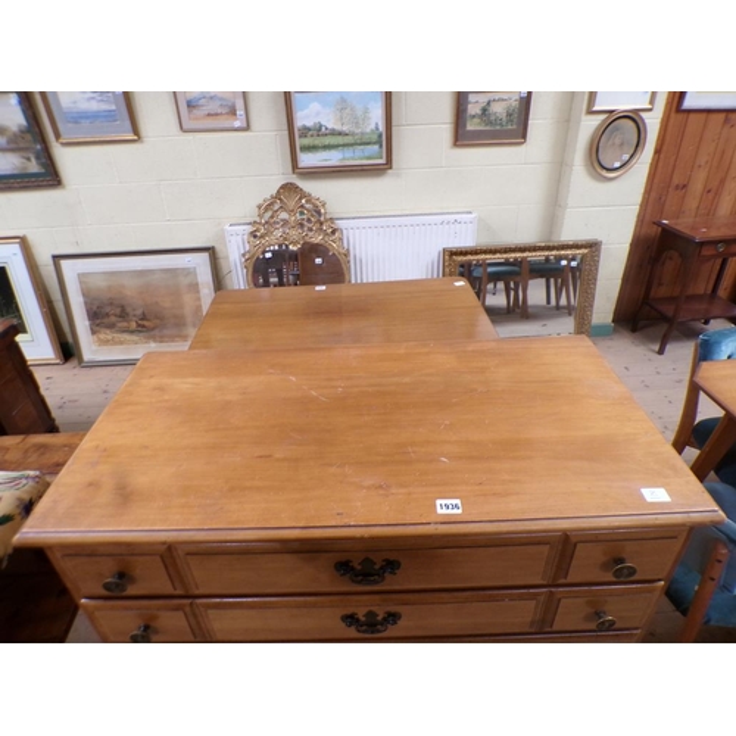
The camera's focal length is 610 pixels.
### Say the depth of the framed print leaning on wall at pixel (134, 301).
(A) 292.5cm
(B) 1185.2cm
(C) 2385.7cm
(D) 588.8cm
(A) 292.5cm

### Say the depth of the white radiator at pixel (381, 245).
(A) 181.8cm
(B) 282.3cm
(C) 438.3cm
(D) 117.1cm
(B) 282.3cm

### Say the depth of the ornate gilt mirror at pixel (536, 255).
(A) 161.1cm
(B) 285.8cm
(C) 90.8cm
(B) 285.8cm

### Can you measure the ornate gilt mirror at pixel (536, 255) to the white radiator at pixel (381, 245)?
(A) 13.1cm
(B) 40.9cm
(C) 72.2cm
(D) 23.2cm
(C) 72.2cm

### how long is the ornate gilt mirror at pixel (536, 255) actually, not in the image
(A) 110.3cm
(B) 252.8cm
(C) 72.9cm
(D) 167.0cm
(C) 72.9cm

